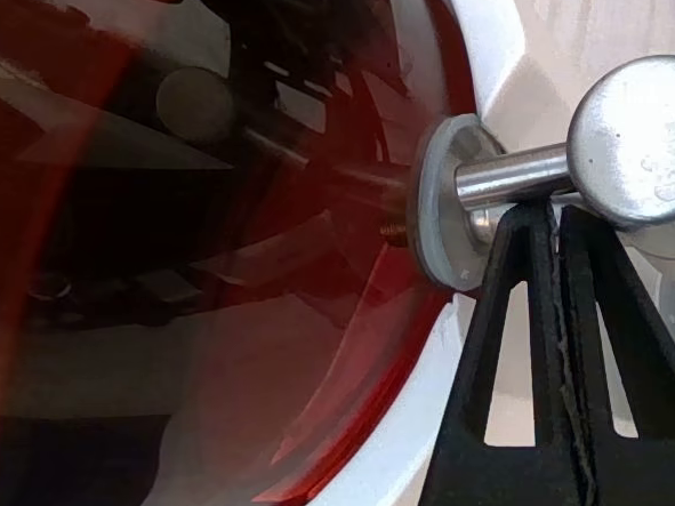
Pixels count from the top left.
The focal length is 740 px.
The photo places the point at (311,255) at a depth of 0.13 m.
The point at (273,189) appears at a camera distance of 0.12 m.
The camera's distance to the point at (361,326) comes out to 0.14 m.
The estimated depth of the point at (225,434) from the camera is 0.13 m.
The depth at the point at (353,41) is 0.13 m.
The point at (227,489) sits 0.14 m from the camera.
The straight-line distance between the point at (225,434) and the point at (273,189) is 0.04 m.
